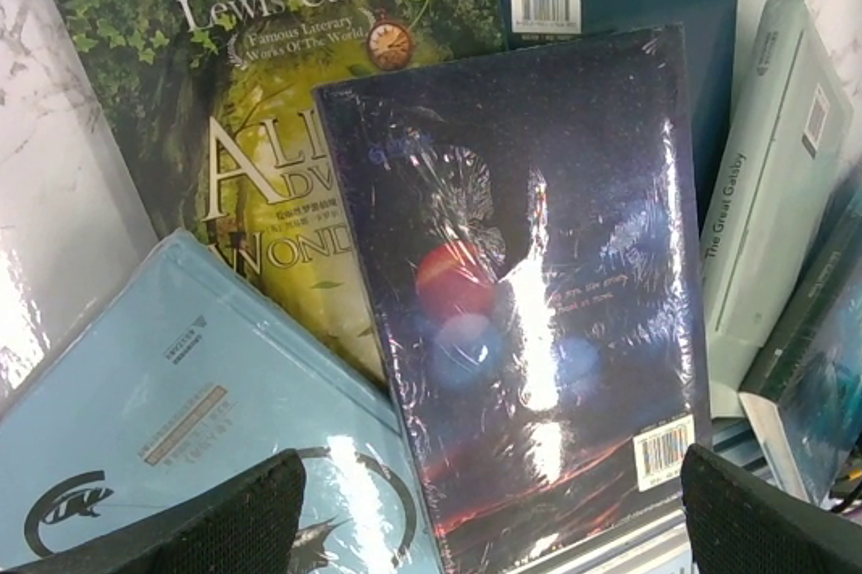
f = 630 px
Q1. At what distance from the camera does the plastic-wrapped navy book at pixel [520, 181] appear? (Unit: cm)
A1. 24.2 cm

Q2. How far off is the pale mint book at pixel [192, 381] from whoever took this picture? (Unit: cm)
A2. 24.0 cm

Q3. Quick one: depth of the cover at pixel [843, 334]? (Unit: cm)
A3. 41.7 cm

